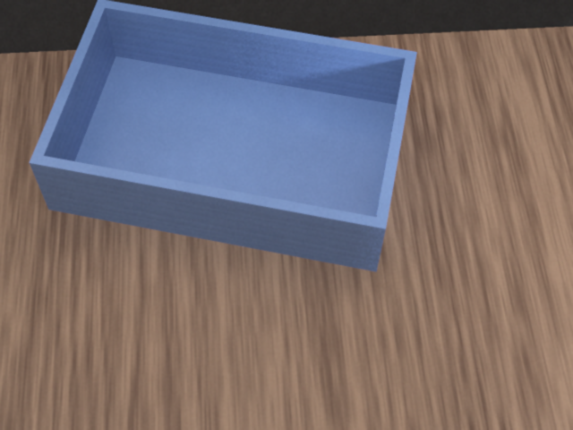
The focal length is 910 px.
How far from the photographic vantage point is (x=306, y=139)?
34.5 cm

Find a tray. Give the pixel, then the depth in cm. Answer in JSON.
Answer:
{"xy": [228, 133], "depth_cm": 34.6}

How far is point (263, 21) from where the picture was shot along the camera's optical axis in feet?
1.631

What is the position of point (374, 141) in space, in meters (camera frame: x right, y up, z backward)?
(0.033, 0.028, -0.345)

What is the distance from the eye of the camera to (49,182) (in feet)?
1.029

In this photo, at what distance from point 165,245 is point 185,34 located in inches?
3.20

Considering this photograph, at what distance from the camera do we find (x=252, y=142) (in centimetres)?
34.4

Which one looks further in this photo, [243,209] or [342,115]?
[342,115]

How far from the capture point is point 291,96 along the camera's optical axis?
1.166 feet

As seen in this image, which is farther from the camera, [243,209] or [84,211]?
[84,211]

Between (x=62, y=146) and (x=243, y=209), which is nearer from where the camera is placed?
(x=243, y=209)

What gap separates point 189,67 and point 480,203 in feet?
0.410

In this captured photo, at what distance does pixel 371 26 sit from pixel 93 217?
0.237 metres

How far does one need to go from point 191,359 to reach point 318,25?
0.256 m

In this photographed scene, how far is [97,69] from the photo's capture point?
34.5 centimetres

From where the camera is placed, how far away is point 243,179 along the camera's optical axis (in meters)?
0.336

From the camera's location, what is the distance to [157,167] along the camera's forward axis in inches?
13.30

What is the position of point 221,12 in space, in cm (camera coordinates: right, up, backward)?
(-3.5, 10.8, -48.9)
